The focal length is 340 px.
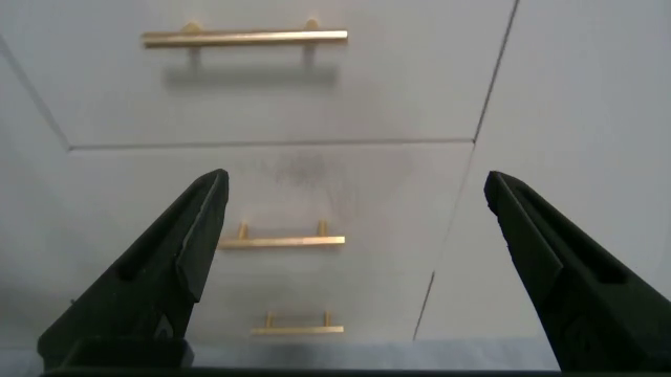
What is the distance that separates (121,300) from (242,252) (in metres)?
0.418

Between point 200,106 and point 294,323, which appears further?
point 294,323

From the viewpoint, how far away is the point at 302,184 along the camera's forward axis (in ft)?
1.284

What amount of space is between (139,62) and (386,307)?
530 mm

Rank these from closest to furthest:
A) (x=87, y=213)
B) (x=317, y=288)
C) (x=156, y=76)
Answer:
1. (x=156, y=76)
2. (x=87, y=213)
3. (x=317, y=288)

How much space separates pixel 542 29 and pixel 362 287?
426mm

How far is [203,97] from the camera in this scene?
308 mm

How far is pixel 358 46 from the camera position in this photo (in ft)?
0.946

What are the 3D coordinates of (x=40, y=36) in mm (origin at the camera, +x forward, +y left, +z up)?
(261, 225, 114)

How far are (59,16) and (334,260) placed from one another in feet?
1.297

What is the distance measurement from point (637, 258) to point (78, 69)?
31.68 inches

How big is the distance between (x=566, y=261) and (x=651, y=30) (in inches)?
13.45

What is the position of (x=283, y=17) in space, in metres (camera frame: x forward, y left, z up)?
(0.267, 0.040, 0.131)

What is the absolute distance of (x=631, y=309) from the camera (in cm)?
6.8

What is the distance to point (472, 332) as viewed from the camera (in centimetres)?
71.4

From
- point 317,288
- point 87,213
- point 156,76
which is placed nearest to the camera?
point 156,76

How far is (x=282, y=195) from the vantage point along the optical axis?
400 mm

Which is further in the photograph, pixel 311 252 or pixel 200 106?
pixel 311 252

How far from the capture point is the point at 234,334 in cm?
67.7

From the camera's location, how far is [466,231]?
0.475 m

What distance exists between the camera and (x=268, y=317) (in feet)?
2.049

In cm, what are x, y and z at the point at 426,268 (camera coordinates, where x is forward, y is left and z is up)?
(53.7, -14.3, -13.0)
